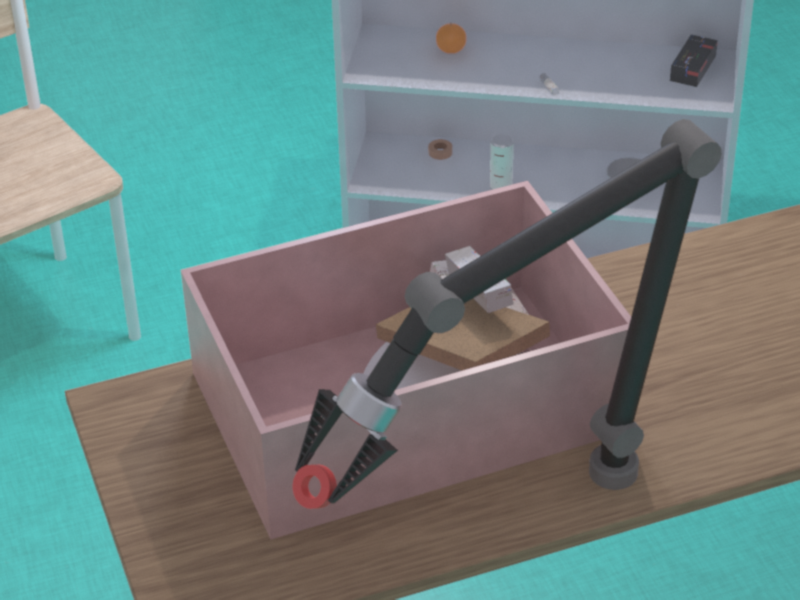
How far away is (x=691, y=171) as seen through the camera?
8.300ft

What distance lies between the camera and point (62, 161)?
4.270 metres

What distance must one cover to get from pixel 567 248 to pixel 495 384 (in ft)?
1.038

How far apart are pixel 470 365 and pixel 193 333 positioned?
1.490 ft

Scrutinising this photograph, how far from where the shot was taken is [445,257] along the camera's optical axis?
10.276ft

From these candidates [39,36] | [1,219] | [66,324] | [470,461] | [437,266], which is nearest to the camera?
[470,461]

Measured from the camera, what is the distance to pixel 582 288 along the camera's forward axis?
2972mm

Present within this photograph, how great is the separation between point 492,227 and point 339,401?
0.705 m

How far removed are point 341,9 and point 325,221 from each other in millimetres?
855

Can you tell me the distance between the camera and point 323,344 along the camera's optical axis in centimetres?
313.6

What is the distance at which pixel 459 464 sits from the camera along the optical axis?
2864mm

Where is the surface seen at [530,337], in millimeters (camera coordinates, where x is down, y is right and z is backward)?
(59, 205, -2942)

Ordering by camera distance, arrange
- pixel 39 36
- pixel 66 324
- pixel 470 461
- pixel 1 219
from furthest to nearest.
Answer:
1. pixel 39 36
2. pixel 66 324
3. pixel 1 219
4. pixel 470 461

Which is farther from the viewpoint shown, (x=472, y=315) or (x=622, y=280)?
(x=622, y=280)

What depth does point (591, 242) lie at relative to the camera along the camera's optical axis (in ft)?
15.373

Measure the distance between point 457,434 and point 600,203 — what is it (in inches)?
19.34

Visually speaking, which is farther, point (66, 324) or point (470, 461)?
point (66, 324)

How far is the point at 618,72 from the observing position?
13.789 ft

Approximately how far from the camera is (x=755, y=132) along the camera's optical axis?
5.099m

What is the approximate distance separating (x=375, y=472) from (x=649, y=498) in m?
0.423

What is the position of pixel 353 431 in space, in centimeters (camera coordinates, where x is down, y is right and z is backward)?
(19.2, -6.8, -273.3)

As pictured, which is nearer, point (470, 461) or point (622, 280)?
point (470, 461)

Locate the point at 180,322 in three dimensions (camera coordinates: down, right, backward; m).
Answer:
(0.054, -0.532, -4.538)
